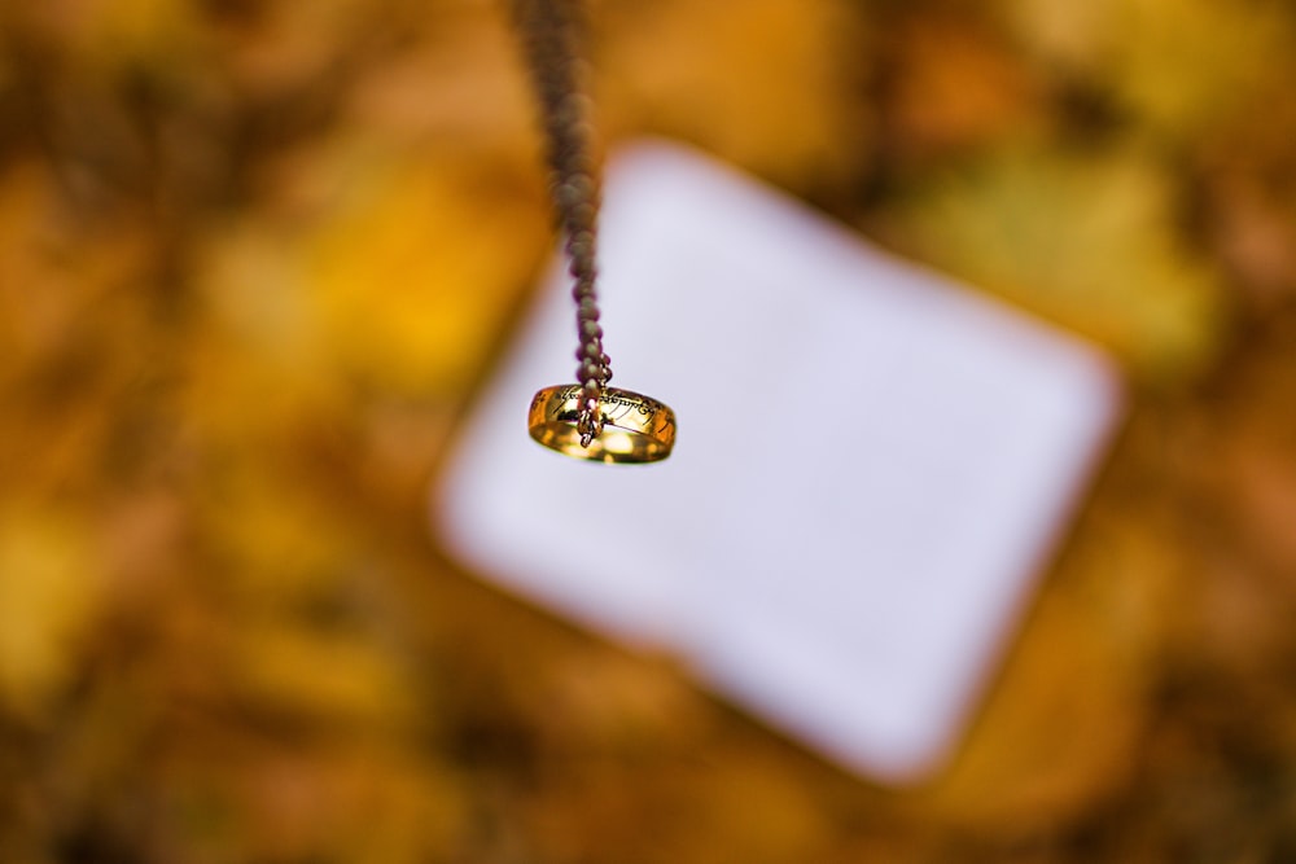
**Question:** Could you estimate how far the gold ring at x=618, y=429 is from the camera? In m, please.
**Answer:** 0.246 metres

